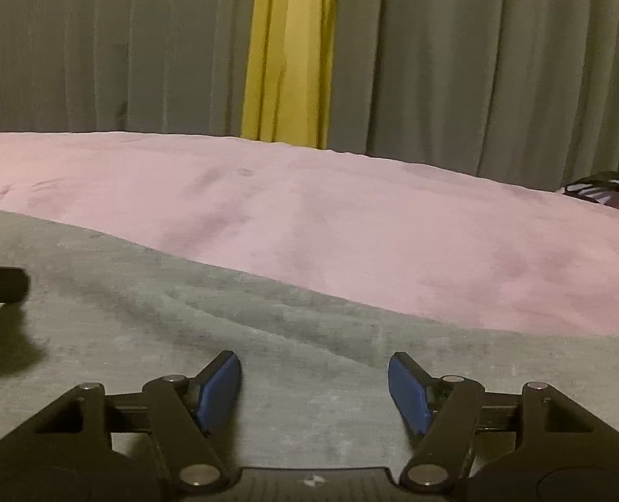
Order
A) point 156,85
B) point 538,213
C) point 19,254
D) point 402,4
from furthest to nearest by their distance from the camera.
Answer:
1. point 156,85
2. point 402,4
3. point 538,213
4. point 19,254

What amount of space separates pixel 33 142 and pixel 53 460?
18.66 inches

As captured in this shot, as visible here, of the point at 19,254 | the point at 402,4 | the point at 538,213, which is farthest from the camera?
the point at 402,4

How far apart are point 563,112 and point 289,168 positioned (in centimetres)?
116.1

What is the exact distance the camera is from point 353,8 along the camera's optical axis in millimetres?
960

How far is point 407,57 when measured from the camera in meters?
1.024

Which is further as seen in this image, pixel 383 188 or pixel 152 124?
pixel 152 124

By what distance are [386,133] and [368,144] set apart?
0.220ft

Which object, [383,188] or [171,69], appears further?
[171,69]

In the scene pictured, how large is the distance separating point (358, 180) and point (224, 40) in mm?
971

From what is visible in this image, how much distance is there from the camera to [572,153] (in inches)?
42.28

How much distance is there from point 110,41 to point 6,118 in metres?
0.648

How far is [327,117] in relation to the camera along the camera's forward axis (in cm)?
114.2

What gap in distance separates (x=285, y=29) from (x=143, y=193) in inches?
37.46

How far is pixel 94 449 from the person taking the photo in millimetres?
56

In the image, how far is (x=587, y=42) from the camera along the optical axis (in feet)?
2.882

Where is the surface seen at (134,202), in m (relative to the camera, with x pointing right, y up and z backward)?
(-0.125, 0.036, -0.256)

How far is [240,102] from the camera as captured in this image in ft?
3.754

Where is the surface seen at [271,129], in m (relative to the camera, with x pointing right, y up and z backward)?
(-0.117, 0.381, -1.168)

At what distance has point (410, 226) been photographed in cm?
25.6

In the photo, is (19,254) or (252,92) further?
(252,92)

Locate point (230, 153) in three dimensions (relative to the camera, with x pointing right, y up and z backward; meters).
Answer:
(-0.072, 0.090, -0.344)

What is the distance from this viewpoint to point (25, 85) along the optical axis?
44.45 inches
